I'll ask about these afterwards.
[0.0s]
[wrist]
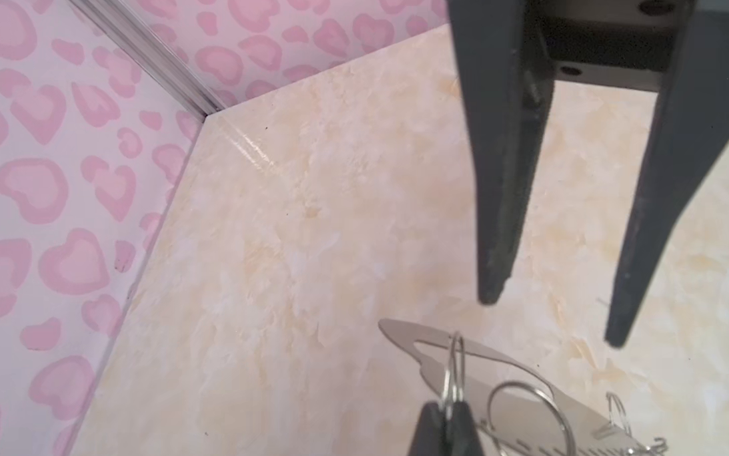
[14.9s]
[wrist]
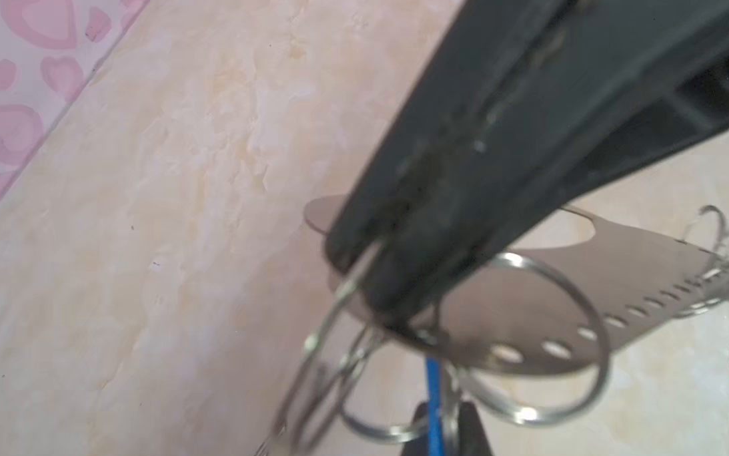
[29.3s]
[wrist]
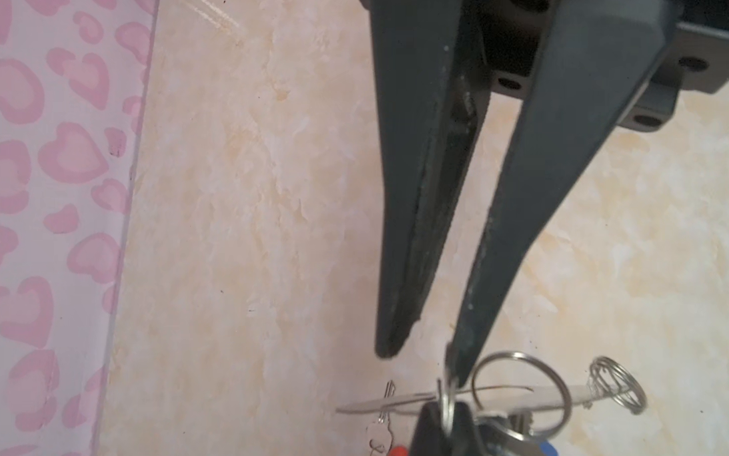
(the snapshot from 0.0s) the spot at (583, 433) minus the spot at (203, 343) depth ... -22 centimetres
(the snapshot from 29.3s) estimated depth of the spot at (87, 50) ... 65 centimetres
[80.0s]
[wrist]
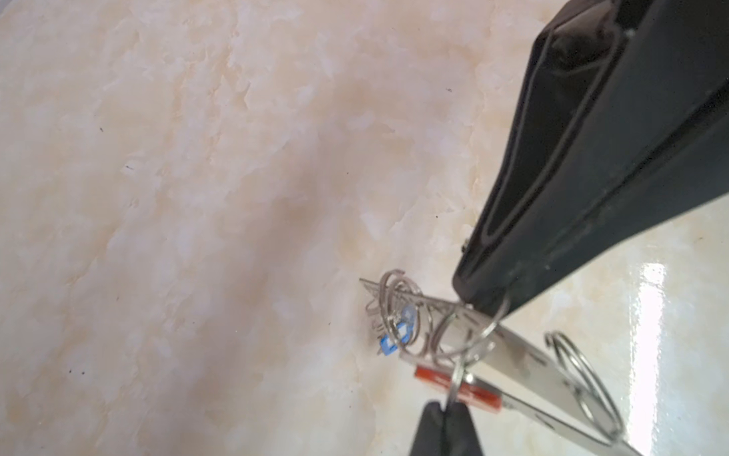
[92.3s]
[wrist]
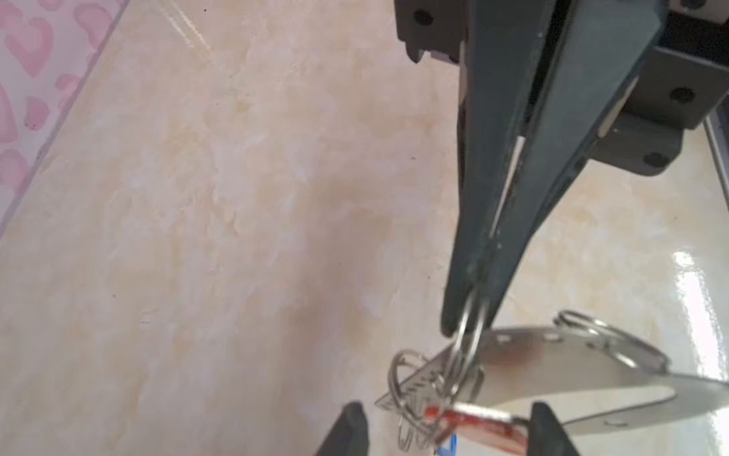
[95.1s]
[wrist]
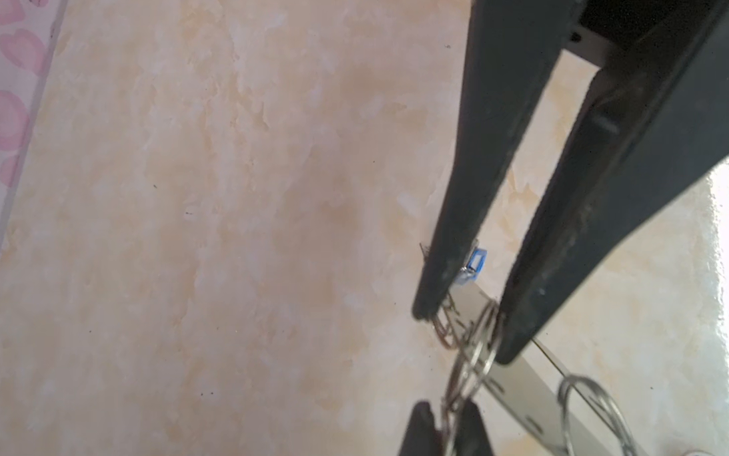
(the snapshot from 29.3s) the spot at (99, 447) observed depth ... 58 centimetres
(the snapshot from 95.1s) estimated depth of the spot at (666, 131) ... 6 centimetres
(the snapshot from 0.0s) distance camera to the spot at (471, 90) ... 11 centimetres
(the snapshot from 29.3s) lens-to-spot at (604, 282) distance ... 31 centimetres
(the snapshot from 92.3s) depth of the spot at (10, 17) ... 58 centimetres
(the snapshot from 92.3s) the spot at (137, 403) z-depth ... 42 centimetres
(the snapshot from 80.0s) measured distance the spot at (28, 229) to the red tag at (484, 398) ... 41 centimetres
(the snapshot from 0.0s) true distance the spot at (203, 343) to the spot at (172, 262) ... 14 centimetres
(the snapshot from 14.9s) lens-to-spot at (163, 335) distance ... 38 centimetres
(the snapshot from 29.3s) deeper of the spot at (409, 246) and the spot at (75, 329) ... the spot at (75, 329)
